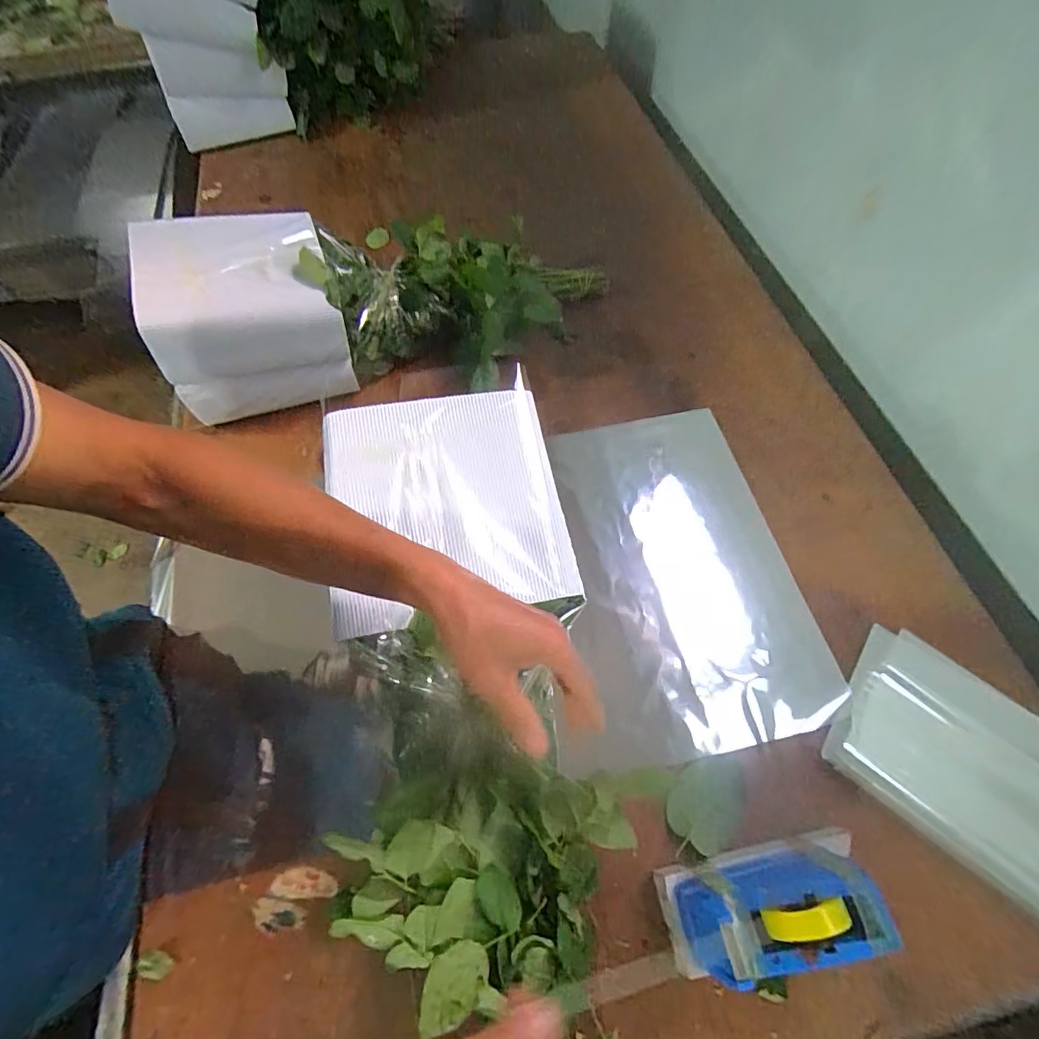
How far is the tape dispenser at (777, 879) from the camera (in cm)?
40.1
